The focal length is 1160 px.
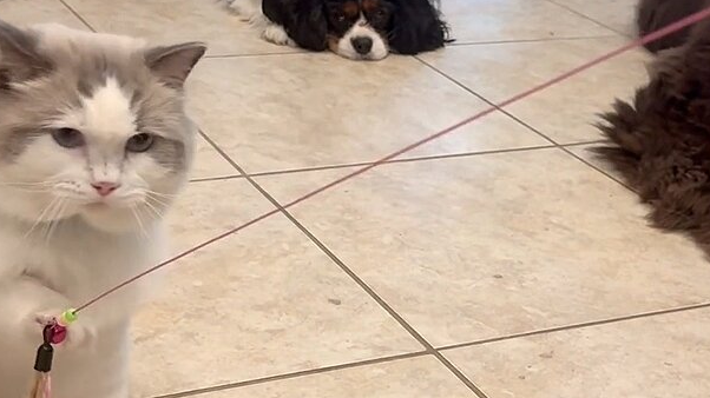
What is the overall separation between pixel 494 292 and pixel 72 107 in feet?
2.93

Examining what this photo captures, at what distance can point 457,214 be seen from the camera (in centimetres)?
192

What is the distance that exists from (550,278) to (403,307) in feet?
0.86

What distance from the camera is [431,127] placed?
2323 millimetres

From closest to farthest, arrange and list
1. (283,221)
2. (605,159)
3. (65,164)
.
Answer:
(65,164)
(283,221)
(605,159)

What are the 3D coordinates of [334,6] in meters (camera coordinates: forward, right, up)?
(2.78, -0.05, 0.46)

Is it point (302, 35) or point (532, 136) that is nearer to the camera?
point (532, 136)

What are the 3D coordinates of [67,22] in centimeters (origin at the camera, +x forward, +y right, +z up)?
(257, -64, 39)

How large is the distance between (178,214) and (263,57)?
0.93m

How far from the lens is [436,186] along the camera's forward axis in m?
2.02

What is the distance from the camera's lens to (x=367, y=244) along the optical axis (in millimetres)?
1783

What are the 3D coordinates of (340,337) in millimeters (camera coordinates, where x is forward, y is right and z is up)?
(1518, -19, -181)

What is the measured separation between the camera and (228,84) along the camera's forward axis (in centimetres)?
244

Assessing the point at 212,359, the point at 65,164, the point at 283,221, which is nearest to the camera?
the point at 65,164

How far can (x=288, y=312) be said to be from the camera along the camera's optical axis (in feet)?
5.12

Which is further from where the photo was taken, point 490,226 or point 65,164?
point 490,226

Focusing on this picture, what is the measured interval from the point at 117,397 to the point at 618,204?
1.16m

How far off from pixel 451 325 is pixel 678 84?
80 cm

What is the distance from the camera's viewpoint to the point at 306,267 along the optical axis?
169 centimetres

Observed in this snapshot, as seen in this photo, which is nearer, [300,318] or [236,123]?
[300,318]

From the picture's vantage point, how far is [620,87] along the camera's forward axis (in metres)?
2.64

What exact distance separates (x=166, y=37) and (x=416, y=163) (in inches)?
32.9

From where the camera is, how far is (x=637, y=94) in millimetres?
2229
